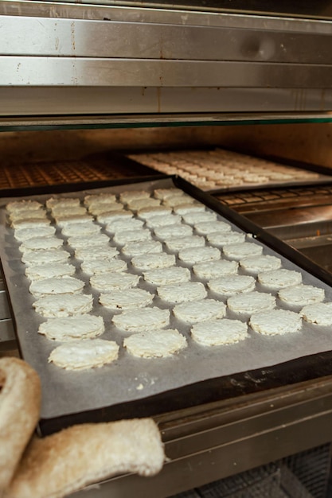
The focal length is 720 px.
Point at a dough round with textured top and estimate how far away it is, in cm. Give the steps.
Location: (84, 354)
Endpoints: (48, 359), (118, 350)
Size in the image = sqrt((118 - 48)^2 + (359 - 350)^2) = 71 px
Physical size ≈ 7.2 cm
Depth = focal length * physical size / size in the image = 720 * 7.2 / 71 = 73.0 cm
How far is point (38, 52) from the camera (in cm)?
76.9
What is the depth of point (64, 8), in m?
0.83
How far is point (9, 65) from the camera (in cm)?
76.0
